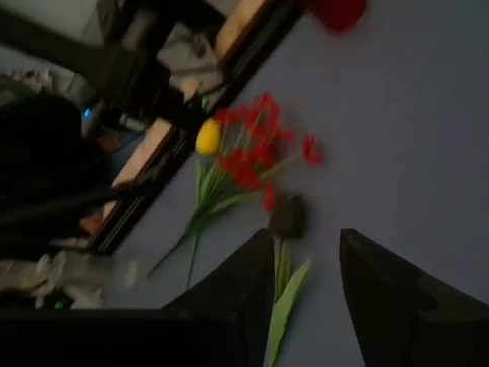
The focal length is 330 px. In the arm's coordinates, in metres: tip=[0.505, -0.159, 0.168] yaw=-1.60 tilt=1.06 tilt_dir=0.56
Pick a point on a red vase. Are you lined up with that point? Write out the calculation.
Red vase: pixel (341, 23)
Going straight down, the gripper lands at: (472, 293)
Error right in the picture: about -0.056 m
Error up in the picture: about 0.283 m
Picture right, in the arm's axes = (cos(yaw), sin(yaw)) = (cos(-1.60), sin(-1.60)) = (-0.029, -1.000)
Picture up, in the arm's axes = (-sin(yaw), cos(yaw)) = (1.000, -0.029)
Move = error right * picture right + error up * picture up = -0.056 * (-0.029, -1.000) + 0.283 * (1.000, -0.029) = (0.285, 0.048) m
Goal = tip + move = (0.505, -0.159) + (0.285, 0.048) = (0.790, -0.111) m
Length of the move = sqrt(0.285^2 + 0.048^2) = 0.289 m
Lined up (within 0.02 m)? 0.289 >= 0.02, so no
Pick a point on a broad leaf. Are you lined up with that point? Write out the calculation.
Broad leaf: pixel (285, 304)
Going straight down, the gripper lands at: (472, 293)
Error right in the picture: about -0.147 m
Error up in the picture: about 0.004 m
Picture right, in the arm's axes = (cos(yaw), sin(yaw)) = (cos(-1.60), sin(-1.60)) = (-0.029, -1.000)
Picture up, in the arm's axes = (-sin(yaw), cos(yaw)) = (1.000, -0.029)
Move = error right * picture right + error up * picture up = -0.147 * (-0.029, -1.000) + 0.004 * (1.000, -0.029) = (0.008, 0.147) m
Goal = tip + move = (0.505, -0.159) + (0.008, 0.147) = (0.513, -0.012) m
Length of the move = sqrt(0.008^2 + 0.147^2) = 0.147 m
Lined up (within 0.02 m)? 0.147 >= 0.02, so no
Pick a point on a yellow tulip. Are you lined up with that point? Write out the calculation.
Yellow tulip: pixel (208, 141)
Going straight down, the gripper lands at: (472, 293)
Error right in the picture: about -0.266 m
Error up in the picture: about 0.220 m
Picture right, in the arm's axes = (cos(yaw), sin(yaw)) = (cos(-1.60), sin(-1.60)) = (-0.029, -1.000)
Picture up, in the arm's axes = (-sin(yaw), cos(yaw)) = (1.000, -0.029)
Move = error right * picture right + error up * picture up = -0.266 * (-0.029, -1.000) + 0.220 * (1.000, -0.029) = (0.228, 0.260) m
Goal = tip + move = (0.505, -0.159) + (0.228, 0.260) = (0.733, 0.101) m
Length of the move = sqrt(0.228^2 + 0.260^2) = 0.346 m
Lined up (within 0.02 m)? 0.346 >= 0.02, so no
